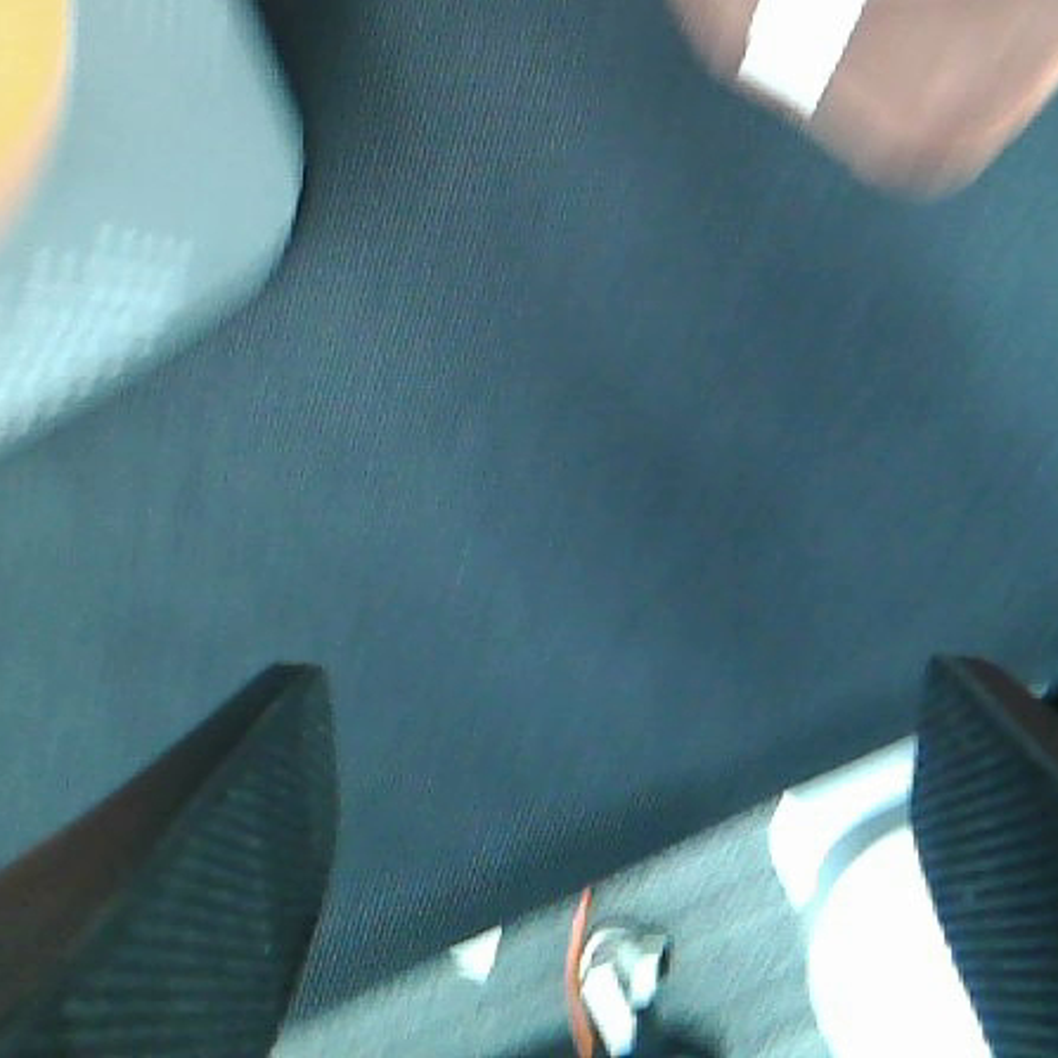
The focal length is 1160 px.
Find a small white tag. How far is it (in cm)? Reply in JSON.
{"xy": [810, 3], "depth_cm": 34.4}
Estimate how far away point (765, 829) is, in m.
0.359
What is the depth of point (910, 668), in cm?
34.9
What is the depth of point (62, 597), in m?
0.358
